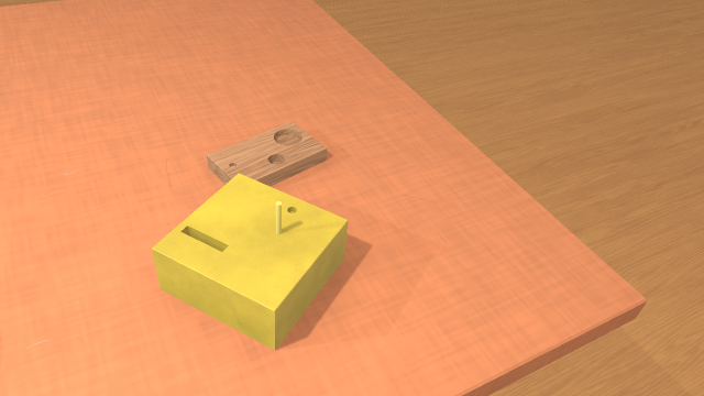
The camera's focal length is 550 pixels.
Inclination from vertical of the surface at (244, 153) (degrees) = 90
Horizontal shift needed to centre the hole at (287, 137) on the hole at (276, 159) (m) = 0.040
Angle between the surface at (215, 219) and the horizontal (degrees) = 0
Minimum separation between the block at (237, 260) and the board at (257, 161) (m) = 0.018
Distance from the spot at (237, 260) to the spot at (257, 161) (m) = 0.164
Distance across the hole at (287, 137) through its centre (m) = 0.030
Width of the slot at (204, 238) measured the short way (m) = 0.008
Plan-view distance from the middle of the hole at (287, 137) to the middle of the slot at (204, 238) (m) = 0.191
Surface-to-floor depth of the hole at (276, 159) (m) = 0.010
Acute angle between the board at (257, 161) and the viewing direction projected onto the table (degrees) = 44
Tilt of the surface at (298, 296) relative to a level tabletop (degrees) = 90
